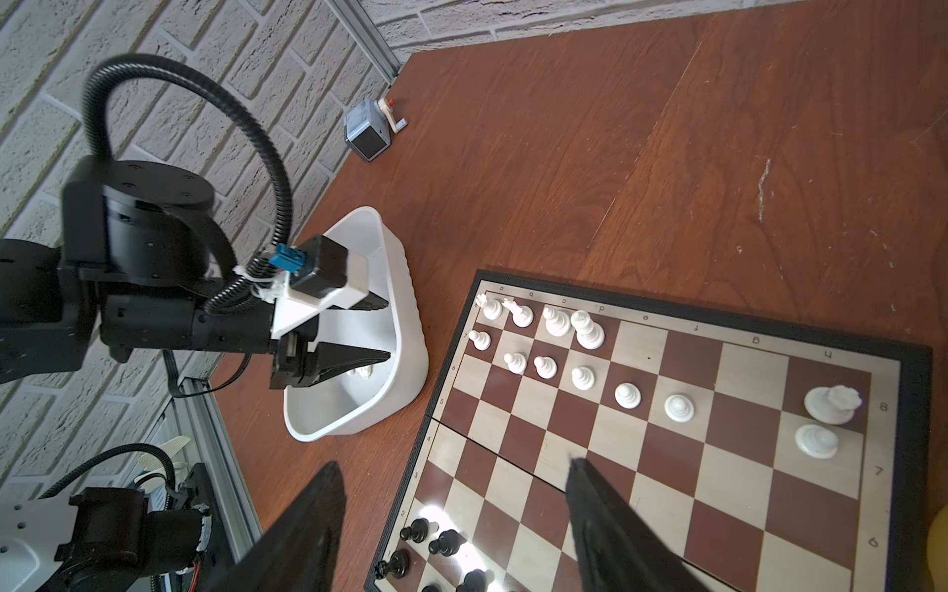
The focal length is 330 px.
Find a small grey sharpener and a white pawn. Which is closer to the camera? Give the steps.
Small grey sharpener: pixel (367, 126), depth ≈ 54.2 cm
White pawn: pixel (590, 336), depth ≈ 25.9 cm
Depths: 25.9 < 54.2
Closer: white pawn
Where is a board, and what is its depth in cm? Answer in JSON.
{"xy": [768, 519], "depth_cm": 18.1}
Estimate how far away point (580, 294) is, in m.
0.285
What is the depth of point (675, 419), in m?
0.215
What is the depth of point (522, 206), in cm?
37.6
